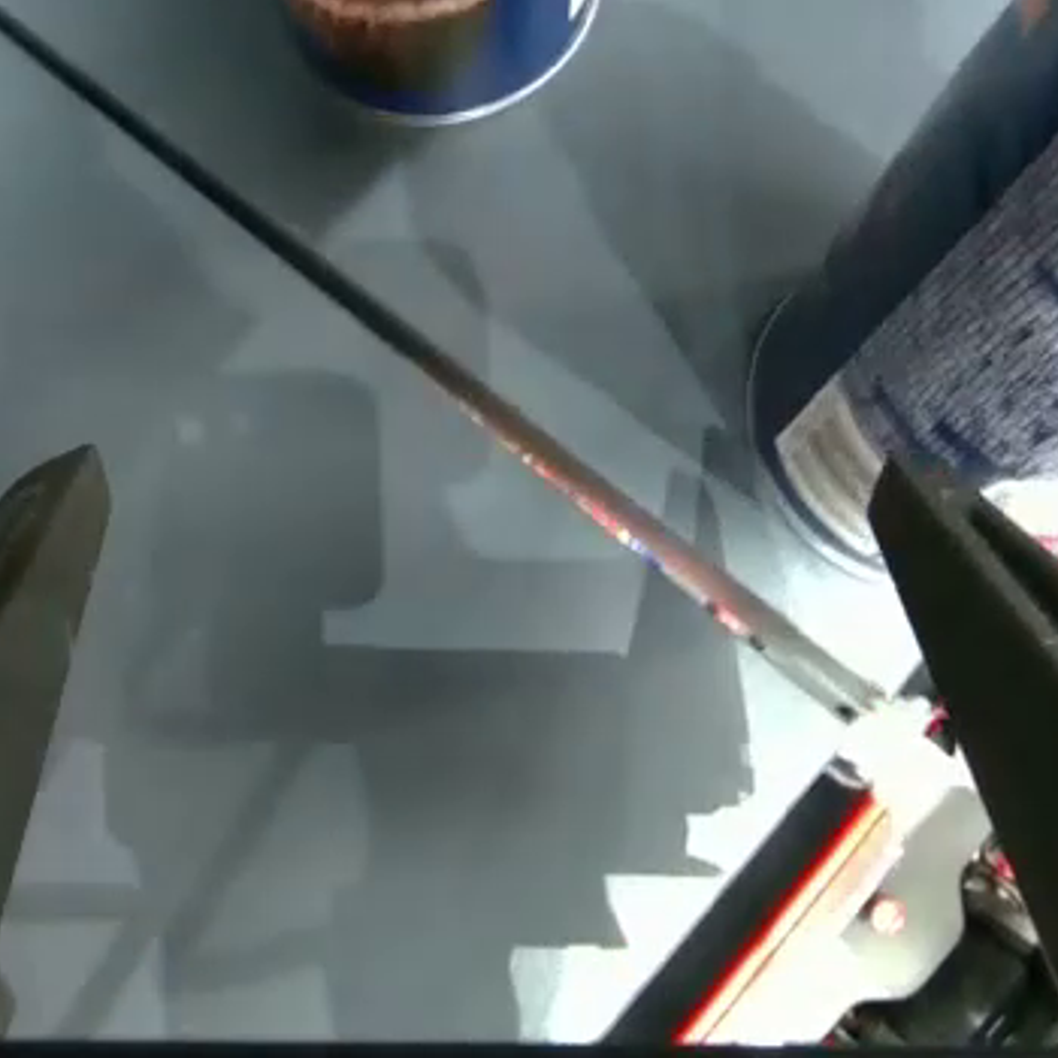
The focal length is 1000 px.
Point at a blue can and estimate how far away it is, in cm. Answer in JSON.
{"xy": [433, 43], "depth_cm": 17.6}
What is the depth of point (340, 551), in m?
0.19
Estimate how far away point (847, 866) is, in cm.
17.5
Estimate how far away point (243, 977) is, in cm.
17.6
